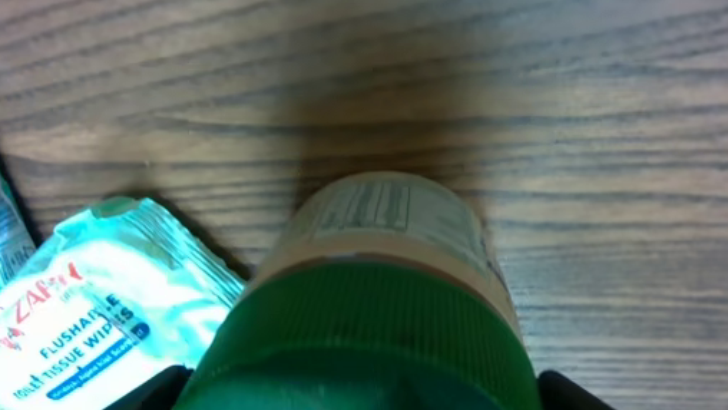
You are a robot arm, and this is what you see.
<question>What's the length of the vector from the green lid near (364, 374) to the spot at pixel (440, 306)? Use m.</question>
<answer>Roughly 0.020 metres.</answer>
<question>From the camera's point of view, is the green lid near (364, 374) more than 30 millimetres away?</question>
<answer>Yes.</answer>
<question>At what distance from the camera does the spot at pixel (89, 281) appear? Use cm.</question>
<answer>Roughly 13.6 centimetres.</answer>
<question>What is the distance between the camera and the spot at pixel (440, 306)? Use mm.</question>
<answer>Roughly 77 millimetres.</answer>
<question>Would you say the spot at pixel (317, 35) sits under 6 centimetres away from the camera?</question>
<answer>No.</answer>
